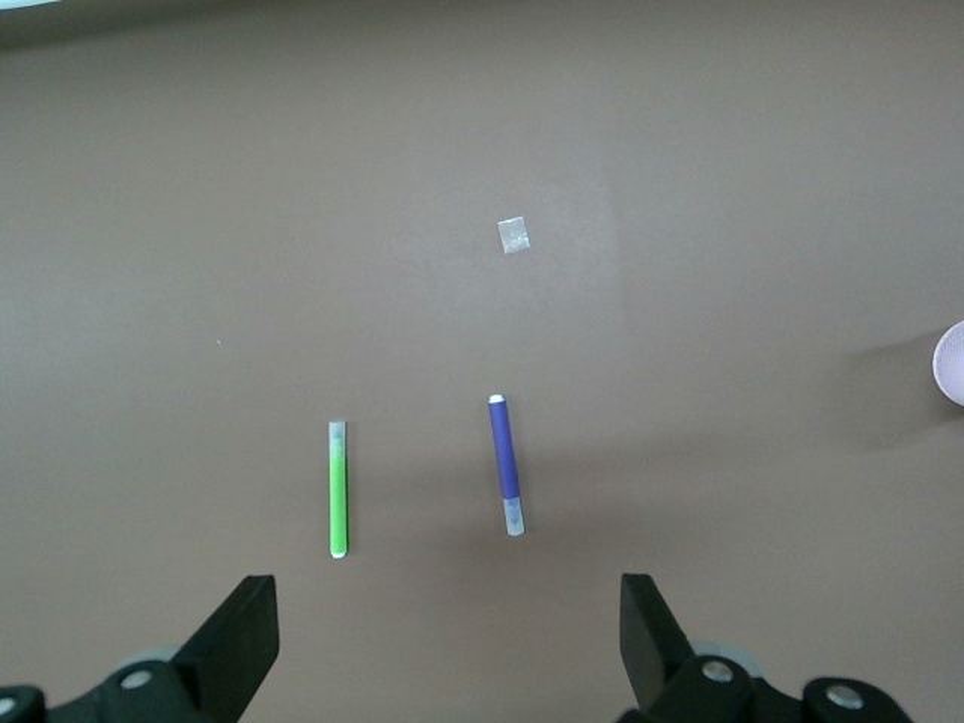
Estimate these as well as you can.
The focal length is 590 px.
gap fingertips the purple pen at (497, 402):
37.6 cm
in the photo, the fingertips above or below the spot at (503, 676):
above
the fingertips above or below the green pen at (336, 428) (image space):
below
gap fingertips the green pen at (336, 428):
41.4 cm
